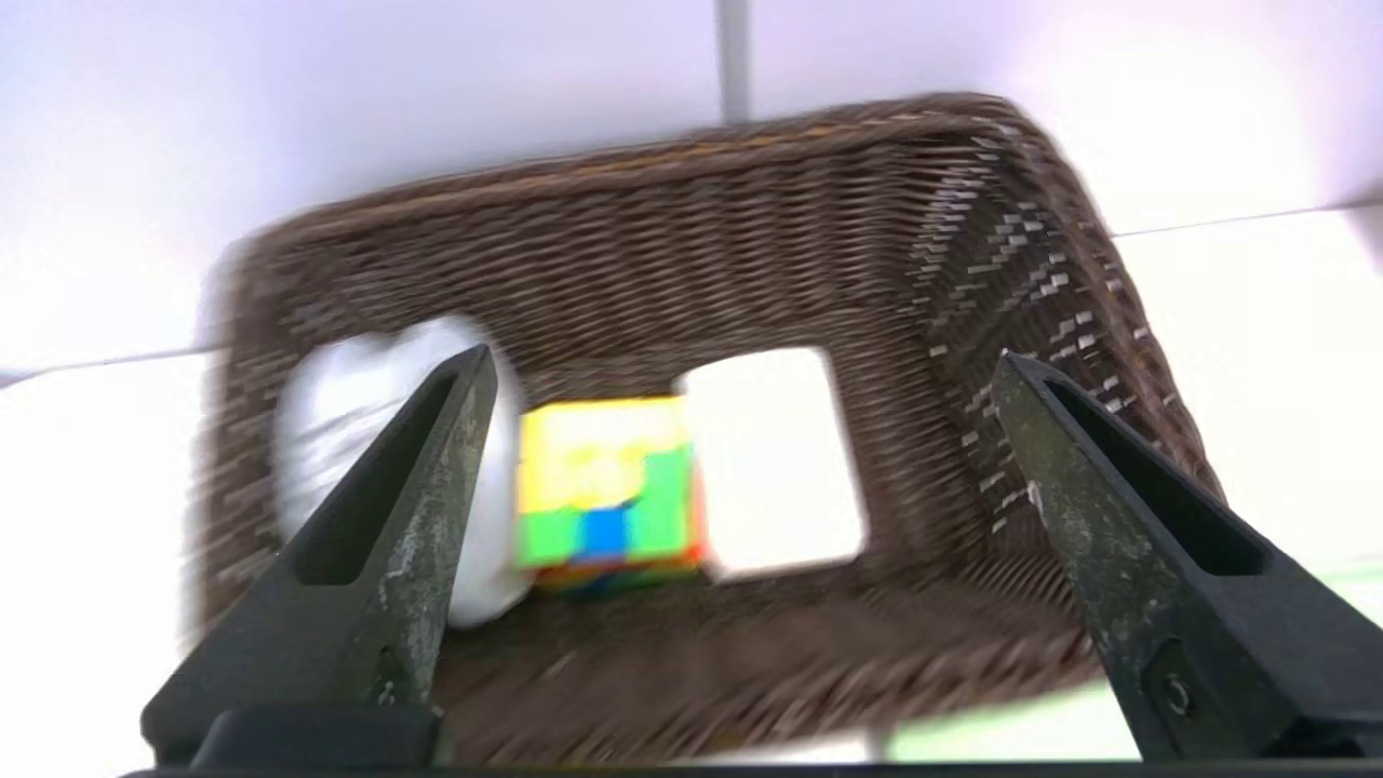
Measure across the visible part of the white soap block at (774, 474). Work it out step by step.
True size ≈ 9.7 cm
Edges: (755, 354), (789, 568)
Size in the image = √((789 - 755)² + (568 - 354)²) = 217 px
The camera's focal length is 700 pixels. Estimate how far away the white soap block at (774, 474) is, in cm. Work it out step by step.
Distance = focal length · true size / size in the image = 700 · 9.7 / 217 = 31.3 cm
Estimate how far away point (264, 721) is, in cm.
5.8
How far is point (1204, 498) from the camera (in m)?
0.085
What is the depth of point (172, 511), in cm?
33.1
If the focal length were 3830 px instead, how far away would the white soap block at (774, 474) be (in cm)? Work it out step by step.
Distance = focal length · true size / size in the image = 3830 · 9.7 / 217 = 171.2 cm
